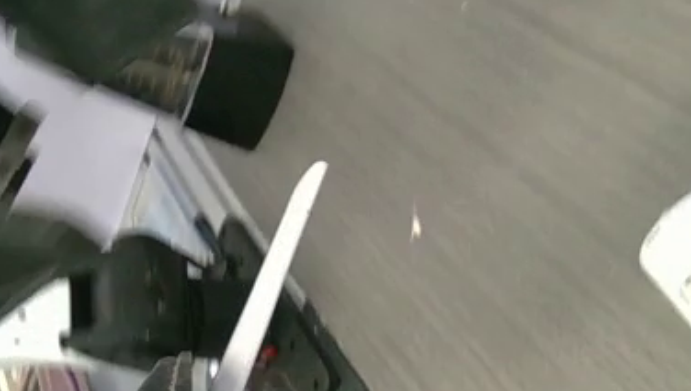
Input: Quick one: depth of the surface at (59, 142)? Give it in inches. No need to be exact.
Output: Approx. 30 inches
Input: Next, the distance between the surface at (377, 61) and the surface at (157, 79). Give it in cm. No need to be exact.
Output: Approx. 16 centimeters
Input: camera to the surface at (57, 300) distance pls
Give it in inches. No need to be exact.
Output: Approx. 20 inches
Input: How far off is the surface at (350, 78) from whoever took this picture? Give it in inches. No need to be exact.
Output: Approx. 22 inches
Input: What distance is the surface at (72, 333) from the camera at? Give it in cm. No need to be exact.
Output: Approx. 49 centimeters
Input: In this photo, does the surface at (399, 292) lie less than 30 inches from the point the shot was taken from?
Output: Yes
